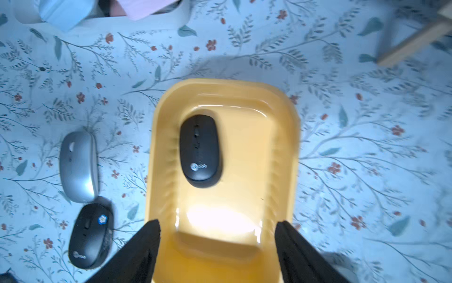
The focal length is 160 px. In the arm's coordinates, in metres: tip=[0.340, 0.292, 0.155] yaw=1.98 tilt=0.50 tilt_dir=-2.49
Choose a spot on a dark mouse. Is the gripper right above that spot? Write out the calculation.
Dark mouse: pixel (91, 237)
Where the gripper would land: (232, 176)
Error right in the picture ≈ -0.218 m
Error up in the picture ≈ -0.092 m
Picture right, in the arm's axes = (cos(yaw), sin(yaw)) = (cos(1.98), sin(1.98)) = (-0.398, 0.917)
Picture up, in the arm's axes = (-sin(yaw), cos(yaw)) = (-0.917, -0.398)
Move = error right × picture right + error up × picture up = -0.218 × (-0.398, 0.917) + (-0.092) × (-0.917, -0.398) = (0.171, -0.163) m
Goal = tip + move = (0.340, 0.292) + (0.171, -0.163) = (0.511, 0.129) m
Distance to move = √(0.171² + (-0.163)²) = 0.236 m
Lined up (within 0.02 m)? 0.236 ≥ 0.02, so no
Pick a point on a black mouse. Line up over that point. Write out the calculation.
Black mouse: pixel (198, 143)
Where the gripper would land: (232, 176)
Error right in the picture ≈ -0.045 m
Error up in the picture ≈ 0.046 m
Picture right, in the arm's axes = (cos(yaw), sin(yaw)) = (cos(1.98), sin(1.98)) = (-0.398, 0.917)
Picture up, in the arm's axes = (-sin(yaw), cos(yaw)) = (-0.917, -0.398)
Move = error right × picture right + error up × picture up = -0.045 × (-0.398, 0.917) + 0.046 × (-0.917, -0.398) = (-0.024, -0.060) m
Goal = tip + move = (0.340, 0.292) + (-0.024, -0.060) = (0.316, 0.232) m
Distance to move = √((-0.024)² + (-0.060)²) = 0.065 m
Lined up before the move (within 0.02 m)? 0.065 ≥ 0.02, so no
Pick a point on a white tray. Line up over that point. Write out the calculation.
White tray: pixel (171, 20)
Where the gripper would land: (232, 176)
Error right in the picture ≈ -0.088 m
Error up in the picture ≈ 0.212 m
Picture right, in the arm's axes = (cos(yaw), sin(yaw)) = (cos(1.98), sin(1.98)) = (-0.398, 0.917)
Picture up, in the arm's axes = (-sin(yaw), cos(yaw)) = (-0.917, -0.398)
Move = error right × picture right + error up × picture up = -0.088 × (-0.398, 0.917) + 0.212 × (-0.917, -0.398) = (-0.159, -0.165) m
Goal = tip + move = (0.340, 0.292) + (-0.159, -0.165) = (0.181, 0.127) m
Distance to move = √((-0.159)² + (-0.165)²) = 0.229 m
Lined up before the move (within 0.02 m)? 0.229 ≥ 0.02, so no
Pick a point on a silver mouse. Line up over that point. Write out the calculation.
Silver mouse: pixel (77, 152)
Where the gripper would land: (232, 176)
Error right in the picture ≈ -0.245 m
Error up in the picture ≈ 0.031 m
Picture right, in the arm's axes = (cos(yaw), sin(yaw)) = (cos(1.98), sin(1.98)) = (-0.398, 0.917)
Picture up, in the arm's axes = (-sin(yaw), cos(yaw)) = (-0.917, -0.398)
Move = error right × picture right + error up × picture up = -0.245 × (-0.398, 0.917) + 0.031 × (-0.917, -0.398) = (0.069, -0.237) m
Goal = tip + move = (0.340, 0.292) + (0.069, -0.237) = (0.409, 0.055) m
Distance to move = √(0.069² + (-0.237)²) = 0.247 m
Lined up before the move (within 0.02 m)? 0.247 ≥ 0.02, so no
